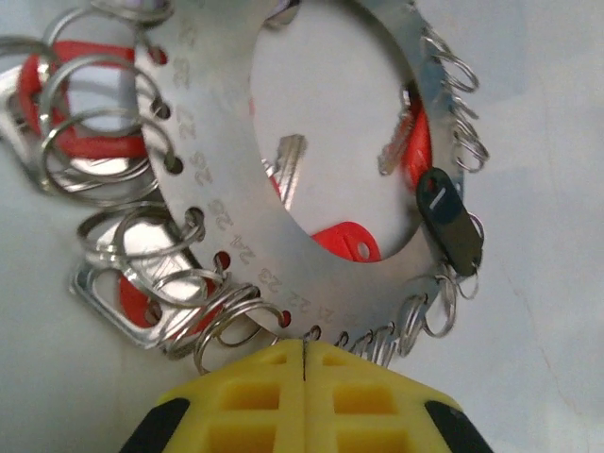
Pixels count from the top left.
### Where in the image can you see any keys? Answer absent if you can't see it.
[344, 242]

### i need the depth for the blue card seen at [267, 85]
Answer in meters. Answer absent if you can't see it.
absent

